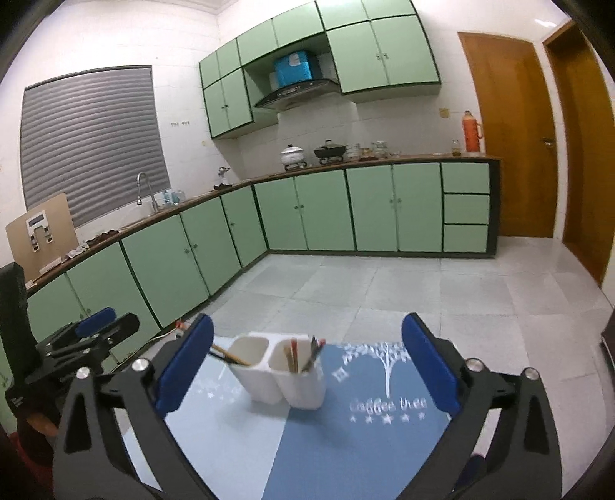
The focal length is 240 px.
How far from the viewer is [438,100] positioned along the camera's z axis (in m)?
1.530

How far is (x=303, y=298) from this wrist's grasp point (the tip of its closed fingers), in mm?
1481

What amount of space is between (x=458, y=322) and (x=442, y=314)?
0.368 feet

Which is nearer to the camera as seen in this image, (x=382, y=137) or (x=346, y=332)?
(x=346, y=332)

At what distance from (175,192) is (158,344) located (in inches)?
54.24

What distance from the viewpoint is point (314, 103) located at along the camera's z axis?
6.726 ft

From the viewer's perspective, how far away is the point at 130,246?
1173 mm

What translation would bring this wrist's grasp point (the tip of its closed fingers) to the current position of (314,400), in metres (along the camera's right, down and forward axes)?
(0.008, 0.207, 0.201)

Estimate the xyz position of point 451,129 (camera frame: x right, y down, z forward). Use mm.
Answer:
(1268, -1084, 1599)

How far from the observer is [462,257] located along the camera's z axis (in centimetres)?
156.3

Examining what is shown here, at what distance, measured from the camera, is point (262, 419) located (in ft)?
1.087

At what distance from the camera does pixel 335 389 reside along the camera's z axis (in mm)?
372

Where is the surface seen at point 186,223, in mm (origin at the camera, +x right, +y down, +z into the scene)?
(-878, -203, 1530)

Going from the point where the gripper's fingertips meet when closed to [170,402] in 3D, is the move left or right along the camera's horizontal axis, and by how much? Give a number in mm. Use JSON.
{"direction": "left", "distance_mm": 54}

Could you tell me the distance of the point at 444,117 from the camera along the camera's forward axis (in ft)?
5.182

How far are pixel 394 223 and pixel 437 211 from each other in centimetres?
35.2

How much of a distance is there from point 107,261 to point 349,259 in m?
1.826

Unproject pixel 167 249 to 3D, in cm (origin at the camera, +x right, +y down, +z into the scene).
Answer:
(-96.1, -1.6, 140.5)

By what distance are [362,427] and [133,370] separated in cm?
35.8

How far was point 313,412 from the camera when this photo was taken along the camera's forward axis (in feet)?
1.097

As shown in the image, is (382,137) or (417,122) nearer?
(417,122)

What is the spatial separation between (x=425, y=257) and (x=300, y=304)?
1051 mm

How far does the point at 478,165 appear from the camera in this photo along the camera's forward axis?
48.30 inches

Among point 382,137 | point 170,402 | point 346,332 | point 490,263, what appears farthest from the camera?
point 382,137

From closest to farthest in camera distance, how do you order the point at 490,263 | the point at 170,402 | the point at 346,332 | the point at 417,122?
the point at 170,402 → the point at 346,332 → the point at 490,263 → the point at 417,122

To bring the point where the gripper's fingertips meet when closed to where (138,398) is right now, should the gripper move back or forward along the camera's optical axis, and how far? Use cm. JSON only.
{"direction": "back", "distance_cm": 7.9}
